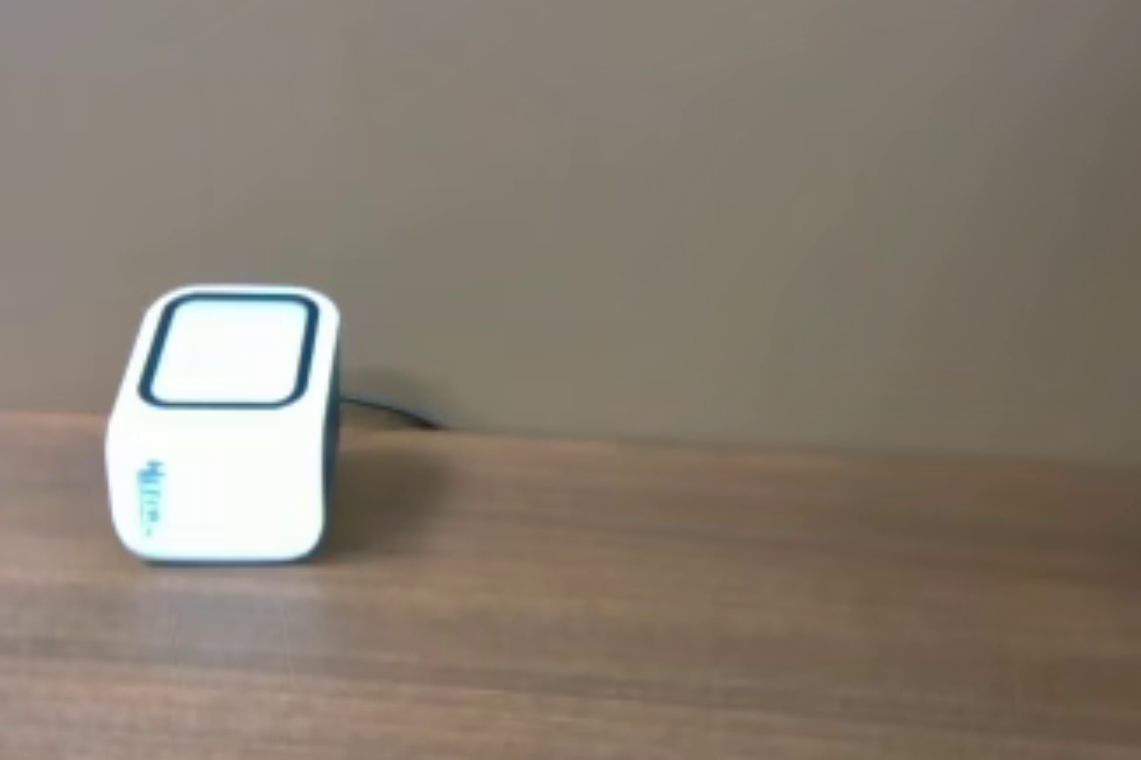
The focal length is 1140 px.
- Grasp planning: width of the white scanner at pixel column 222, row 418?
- 9.3 cm
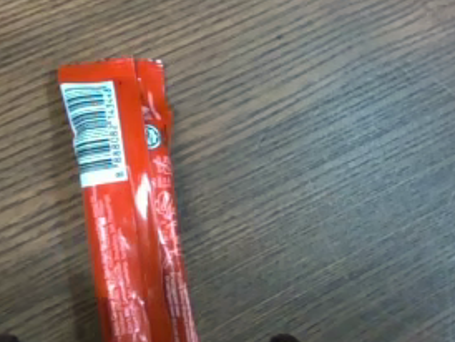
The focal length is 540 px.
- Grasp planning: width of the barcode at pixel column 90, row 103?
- 1.3 cm
